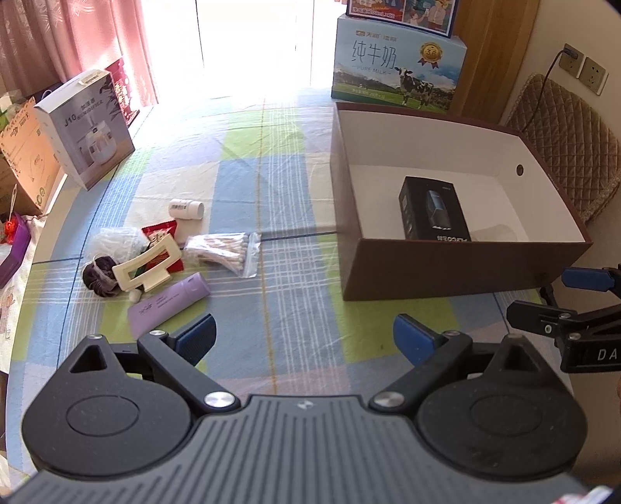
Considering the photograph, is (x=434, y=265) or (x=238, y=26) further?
(x=238, y=26)

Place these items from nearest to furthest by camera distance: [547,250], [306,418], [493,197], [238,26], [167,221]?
[306,418], [547,250], [167,221], [493,197], [238,26]

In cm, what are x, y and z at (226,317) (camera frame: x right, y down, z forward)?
(-8.6, 7.9, 30.7)

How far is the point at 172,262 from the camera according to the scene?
31.3 cm

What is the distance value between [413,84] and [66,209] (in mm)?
727

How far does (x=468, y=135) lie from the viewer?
1.279 ft

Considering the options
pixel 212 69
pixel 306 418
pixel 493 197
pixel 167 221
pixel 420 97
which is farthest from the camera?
pixel 212 69

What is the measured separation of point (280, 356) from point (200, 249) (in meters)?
0.154

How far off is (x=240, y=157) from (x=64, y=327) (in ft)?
1.266

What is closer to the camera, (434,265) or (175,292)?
(434,265)

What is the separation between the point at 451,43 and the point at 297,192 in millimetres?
436

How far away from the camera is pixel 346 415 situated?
0.055 m

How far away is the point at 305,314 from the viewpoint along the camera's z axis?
0.313 meters

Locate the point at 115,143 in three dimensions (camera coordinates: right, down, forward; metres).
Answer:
(-0.352, -0.192, 0.428)

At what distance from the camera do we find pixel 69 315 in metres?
0.288

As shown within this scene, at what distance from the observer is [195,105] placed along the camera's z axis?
22.87 inches

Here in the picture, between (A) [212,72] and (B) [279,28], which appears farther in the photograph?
(A) [212,72]

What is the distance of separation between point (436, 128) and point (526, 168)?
181 mm

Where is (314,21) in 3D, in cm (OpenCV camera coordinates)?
(5.5, -123.5, 123.2)

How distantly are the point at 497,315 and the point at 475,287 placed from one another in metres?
0.058

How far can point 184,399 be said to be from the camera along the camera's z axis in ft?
0.209

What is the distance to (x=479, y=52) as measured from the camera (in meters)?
0.569

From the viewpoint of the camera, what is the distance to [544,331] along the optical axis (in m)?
0.118
